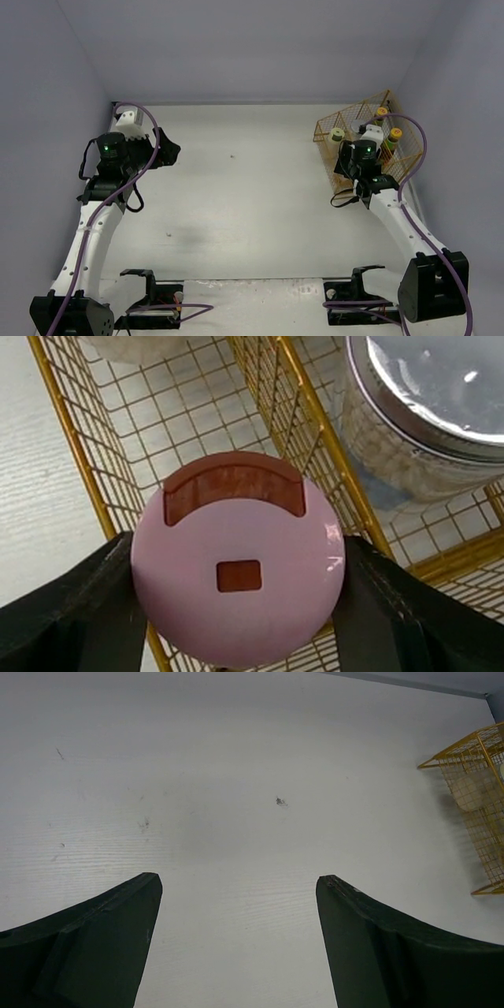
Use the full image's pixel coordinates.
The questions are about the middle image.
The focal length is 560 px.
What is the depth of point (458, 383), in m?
0.105
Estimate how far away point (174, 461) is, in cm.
29.5
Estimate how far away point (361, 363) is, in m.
0.114
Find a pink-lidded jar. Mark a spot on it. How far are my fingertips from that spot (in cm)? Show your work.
Where the fingertips would meet: at (238, 546), depth: about 14.9 cm
Pink-lidded jar: at (235, 581), depth: about 12.8 cm
Forward = object depth - fingertip depth = 12.8 - 14.9 = -2.1 cm
Right of the fingertips: about -0.1 cm
Down from the fingertips: about 0.5 cm
Distance = sqrt(forward^2 + right^2 + down^2) = sqrt((-2.1)^2 + (-0.1)^2 + 0.5^2) = 2.2 cm
